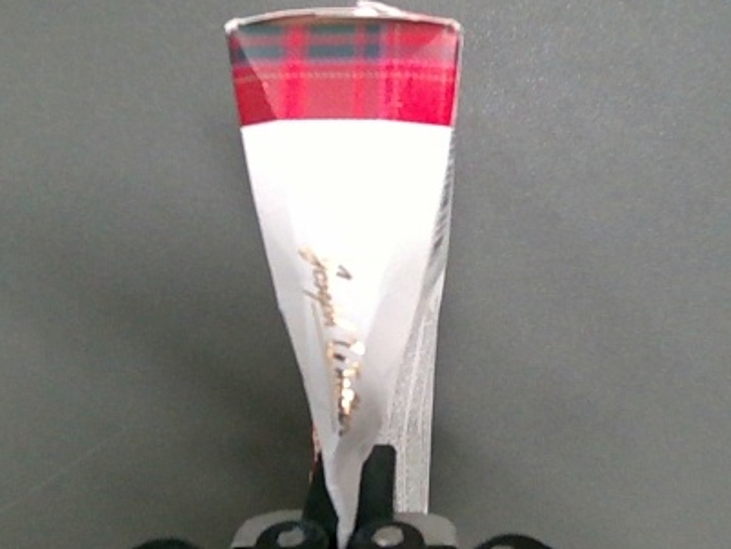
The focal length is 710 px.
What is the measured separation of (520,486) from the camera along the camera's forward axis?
0.249 meters

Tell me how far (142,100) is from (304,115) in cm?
11.0

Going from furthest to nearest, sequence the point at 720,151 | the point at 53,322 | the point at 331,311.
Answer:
the point at 53,322, the point at 720,151, the point at 331,311

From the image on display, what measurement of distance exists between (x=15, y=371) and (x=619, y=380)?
209 millimetres

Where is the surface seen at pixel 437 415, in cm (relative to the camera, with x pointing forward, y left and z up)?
(24.6, -2.5, -4.9)

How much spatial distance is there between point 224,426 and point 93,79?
0.125 metres

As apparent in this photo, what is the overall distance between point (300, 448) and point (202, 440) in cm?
3.4

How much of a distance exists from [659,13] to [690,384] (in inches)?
4.96

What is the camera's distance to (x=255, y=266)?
0.240 m

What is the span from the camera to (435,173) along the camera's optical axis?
0.147 m

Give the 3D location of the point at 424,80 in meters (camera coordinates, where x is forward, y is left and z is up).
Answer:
(0.144, -0.012, 0.040)

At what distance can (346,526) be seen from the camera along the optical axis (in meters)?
0.128

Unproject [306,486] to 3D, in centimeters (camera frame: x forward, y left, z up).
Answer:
(25.2, 2.1, -7.4)

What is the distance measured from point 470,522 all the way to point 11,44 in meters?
0.224

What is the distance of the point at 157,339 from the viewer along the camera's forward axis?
24.6cm

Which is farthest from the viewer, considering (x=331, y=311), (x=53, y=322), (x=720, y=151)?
(x=53, y=322)

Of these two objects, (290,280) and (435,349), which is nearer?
(290,280)

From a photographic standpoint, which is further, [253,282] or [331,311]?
[253,282]

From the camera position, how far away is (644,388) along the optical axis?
0.241 metres

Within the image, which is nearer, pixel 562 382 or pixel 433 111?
pixel 433 111

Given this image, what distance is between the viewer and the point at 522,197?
23.3 centimetres

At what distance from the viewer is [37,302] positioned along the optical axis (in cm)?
24.7

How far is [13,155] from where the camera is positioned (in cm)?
23.9
